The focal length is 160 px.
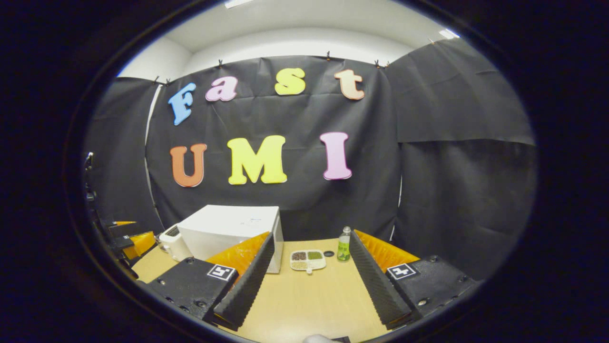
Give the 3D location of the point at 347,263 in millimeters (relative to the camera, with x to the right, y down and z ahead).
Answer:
(188, 452, 560)

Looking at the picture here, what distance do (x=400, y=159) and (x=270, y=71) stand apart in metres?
1.087

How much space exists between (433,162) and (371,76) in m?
0.755

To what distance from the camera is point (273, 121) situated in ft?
2.691

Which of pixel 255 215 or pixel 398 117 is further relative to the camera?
pixel 398 117

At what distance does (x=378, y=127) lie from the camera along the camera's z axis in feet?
2.738

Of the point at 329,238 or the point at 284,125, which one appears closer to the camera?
the point at 284,125

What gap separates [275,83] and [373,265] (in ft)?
3.386

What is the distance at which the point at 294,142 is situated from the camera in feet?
2.784

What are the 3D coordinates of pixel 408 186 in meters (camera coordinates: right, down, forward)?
(0.657, 0.076, 0.812)

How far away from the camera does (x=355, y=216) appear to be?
0.916m

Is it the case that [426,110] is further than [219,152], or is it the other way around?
[219,152]

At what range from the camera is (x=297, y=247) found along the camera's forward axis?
0.734 metres

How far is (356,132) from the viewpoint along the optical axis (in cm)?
82.3

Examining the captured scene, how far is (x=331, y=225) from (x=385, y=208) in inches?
15.34

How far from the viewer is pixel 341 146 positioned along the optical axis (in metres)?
0.848

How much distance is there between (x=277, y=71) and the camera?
0.755 metres

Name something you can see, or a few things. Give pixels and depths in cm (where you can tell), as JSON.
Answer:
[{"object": "upright green-labelled clear plastic bottle", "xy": [344, 245]}, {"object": "white divided dish", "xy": [308, 260], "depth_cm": 59.8}]
